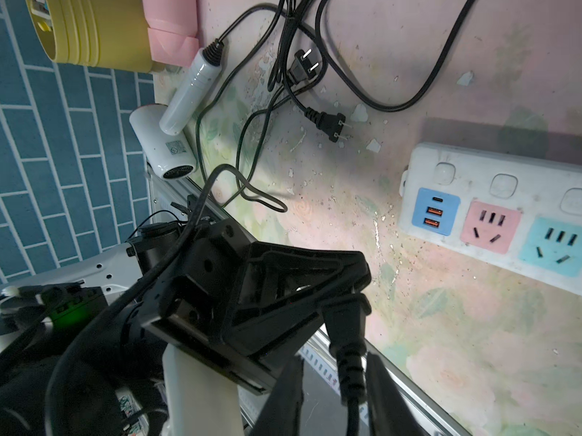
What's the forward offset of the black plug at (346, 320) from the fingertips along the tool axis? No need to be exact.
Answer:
2 cm.
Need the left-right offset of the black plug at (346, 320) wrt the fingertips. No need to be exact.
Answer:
1 cm right.
